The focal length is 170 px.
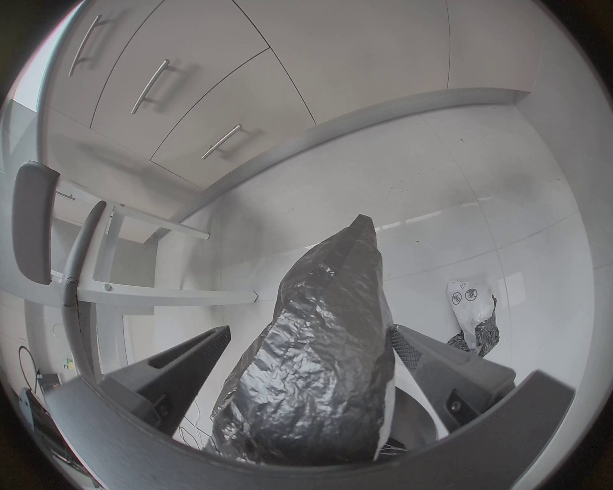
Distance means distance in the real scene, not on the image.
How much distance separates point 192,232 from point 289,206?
16.45 inches

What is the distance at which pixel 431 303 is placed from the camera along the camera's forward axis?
11.28 inches

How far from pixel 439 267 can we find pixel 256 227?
524 mm

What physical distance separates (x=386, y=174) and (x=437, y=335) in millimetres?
401

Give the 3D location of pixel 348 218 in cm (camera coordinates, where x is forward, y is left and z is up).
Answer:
(40.8, -10.7, 6.9)

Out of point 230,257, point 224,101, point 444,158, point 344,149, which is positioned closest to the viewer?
point 224,101

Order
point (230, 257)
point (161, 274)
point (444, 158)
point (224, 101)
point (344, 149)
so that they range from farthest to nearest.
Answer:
point (161, 274), point (230, 257), point (344, 149), point (444, 158), point (224, 101)

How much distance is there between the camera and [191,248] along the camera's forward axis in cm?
69.8

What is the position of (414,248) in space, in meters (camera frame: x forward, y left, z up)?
(0.326, -0.239, -0.005)

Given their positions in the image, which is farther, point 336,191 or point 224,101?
point 336,191

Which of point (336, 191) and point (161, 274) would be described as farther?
point (161, 274)

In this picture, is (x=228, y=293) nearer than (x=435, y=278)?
No

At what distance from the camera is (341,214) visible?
41.8 cm

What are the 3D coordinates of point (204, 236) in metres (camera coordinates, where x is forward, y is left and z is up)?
(0.631, 0.429, 0.040)

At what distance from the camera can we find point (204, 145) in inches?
14.75

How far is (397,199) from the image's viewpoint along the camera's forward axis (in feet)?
1.195

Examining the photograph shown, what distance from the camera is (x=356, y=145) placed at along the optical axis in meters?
0.445

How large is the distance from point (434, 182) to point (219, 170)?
2.042 ft

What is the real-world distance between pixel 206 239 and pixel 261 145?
1.506ft

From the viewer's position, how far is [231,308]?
51.3 cm

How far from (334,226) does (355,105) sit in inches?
12.49

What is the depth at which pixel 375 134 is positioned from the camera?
1.401 ft

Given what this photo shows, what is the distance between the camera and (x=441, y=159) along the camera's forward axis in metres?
0.328
